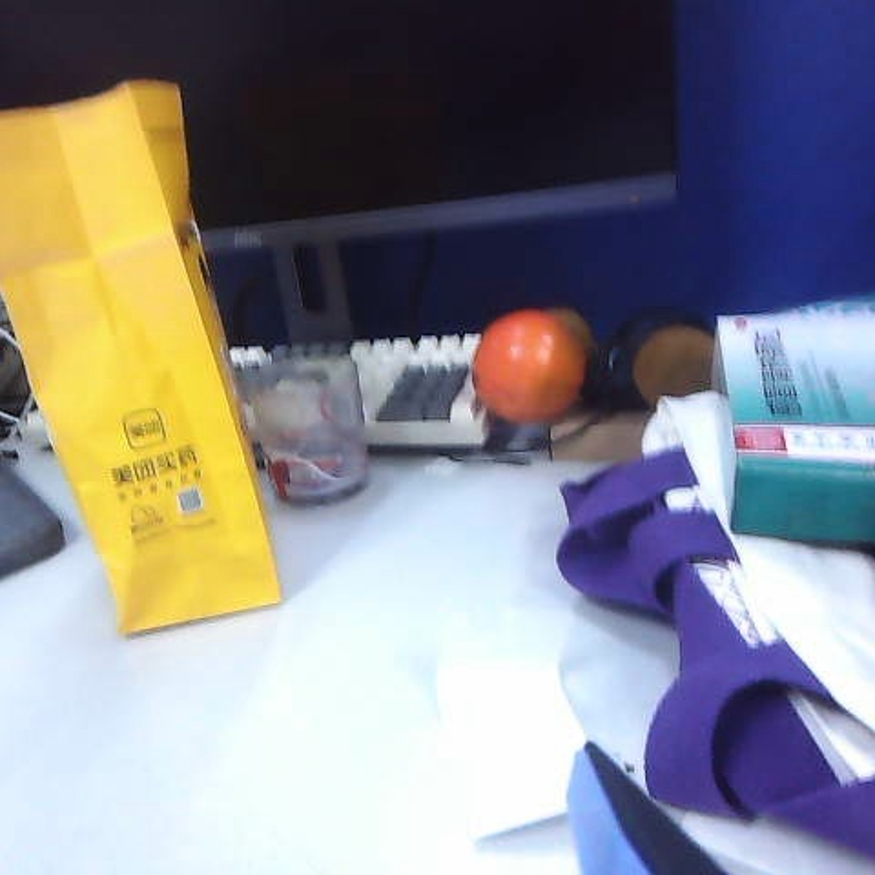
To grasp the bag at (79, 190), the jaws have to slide left.
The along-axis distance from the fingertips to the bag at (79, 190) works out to 32.7 cm.
